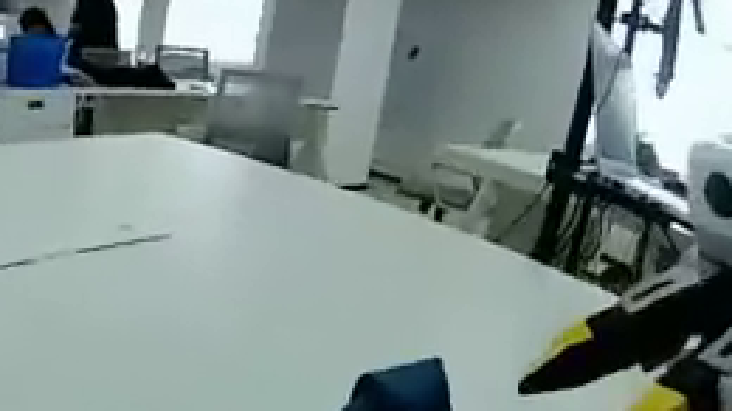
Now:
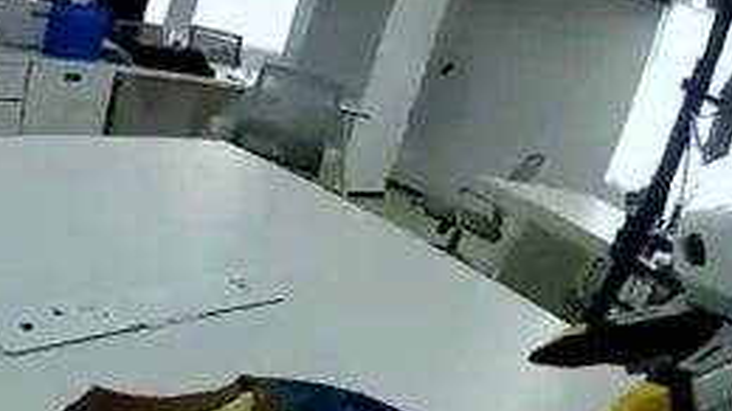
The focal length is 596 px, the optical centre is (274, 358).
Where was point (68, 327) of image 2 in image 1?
out of view
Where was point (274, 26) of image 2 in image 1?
[242, 36]
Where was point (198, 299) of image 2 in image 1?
[85, 241]
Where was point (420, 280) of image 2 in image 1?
[331, 215]
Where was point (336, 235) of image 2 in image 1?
[250, 189]
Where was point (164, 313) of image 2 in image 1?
[48, 252]
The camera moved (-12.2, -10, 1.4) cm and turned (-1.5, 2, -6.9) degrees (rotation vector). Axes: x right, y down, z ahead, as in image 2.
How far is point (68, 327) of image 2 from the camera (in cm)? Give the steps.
Match in image 1: out of view, so can't triangulate
Depth by eye ≈ 43.9 cm
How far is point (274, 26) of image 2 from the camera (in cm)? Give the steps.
Match in image 1: (242, 36)
Lens distortion: too large to triangulate
Depth by eye ≈ 496.3 cm
